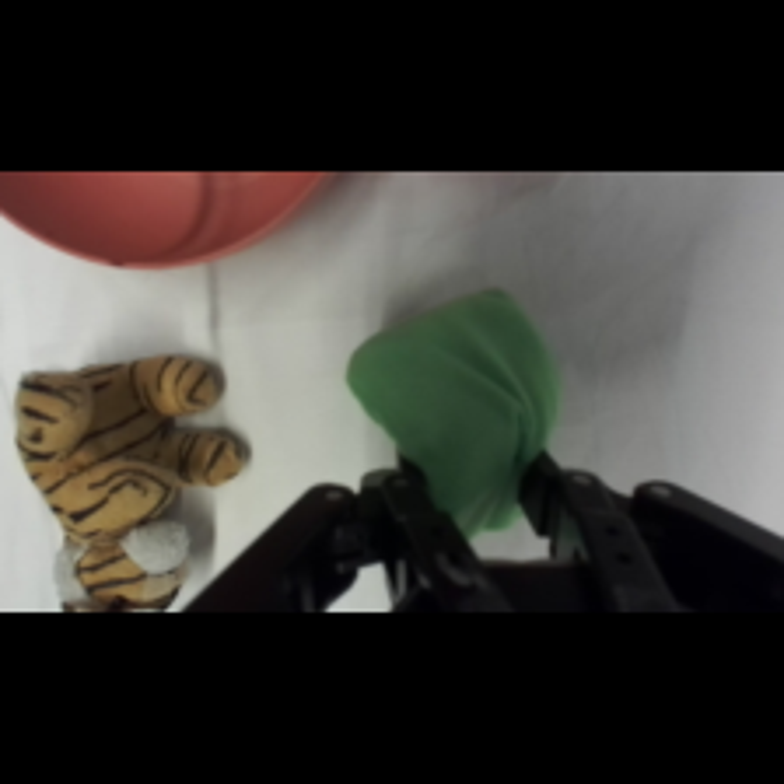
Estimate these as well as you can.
Input: Scanning the photo from the right edge inward, does the striped tiger toy show up earlier than the green triangle?
Output: No.
Input: To centre the striped tiger toy in a zoomed-in view, which direction should the view window pan, right or left?
Output: Left.
